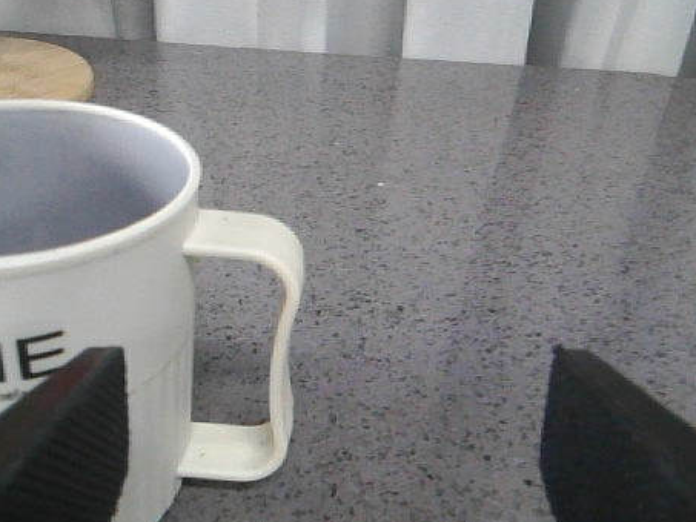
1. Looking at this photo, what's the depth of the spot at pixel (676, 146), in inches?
18.2 in
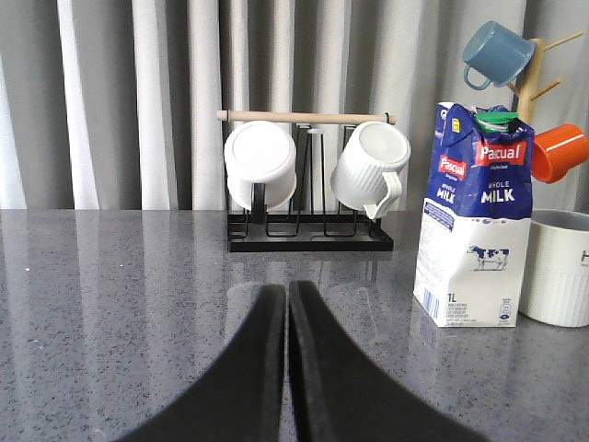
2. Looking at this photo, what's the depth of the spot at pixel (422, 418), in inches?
2.5 in
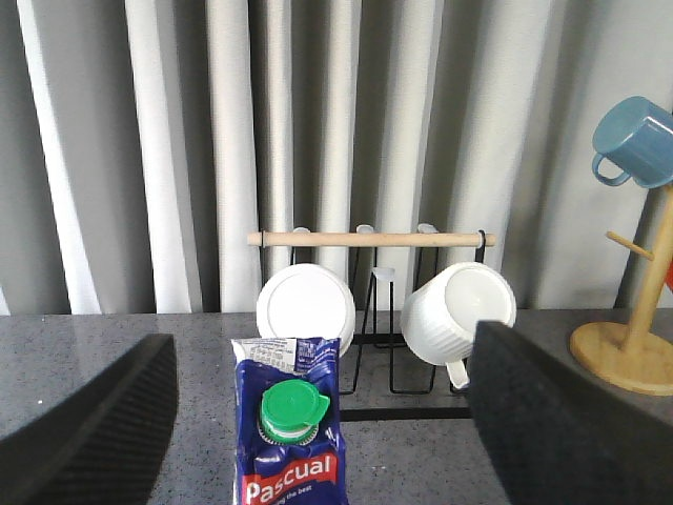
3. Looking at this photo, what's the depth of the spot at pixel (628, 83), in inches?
23.9 in
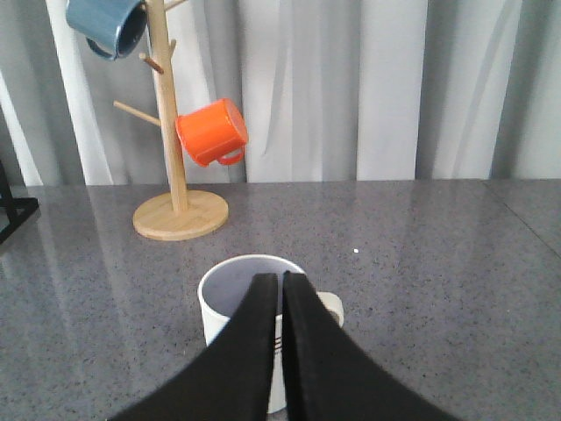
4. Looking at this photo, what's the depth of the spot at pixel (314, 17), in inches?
23.7 in
